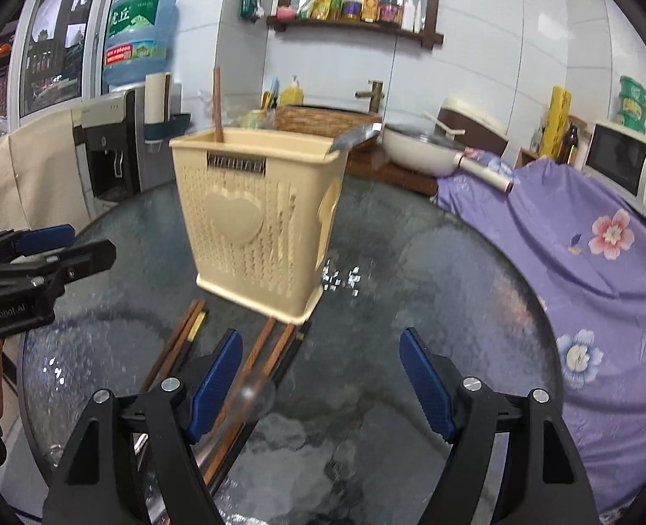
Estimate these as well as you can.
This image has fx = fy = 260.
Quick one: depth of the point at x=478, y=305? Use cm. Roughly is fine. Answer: About 29 centimeters
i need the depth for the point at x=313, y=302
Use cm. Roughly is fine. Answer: About 26 centimeters
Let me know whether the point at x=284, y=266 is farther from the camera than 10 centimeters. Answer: Yes
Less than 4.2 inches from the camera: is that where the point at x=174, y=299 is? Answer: No
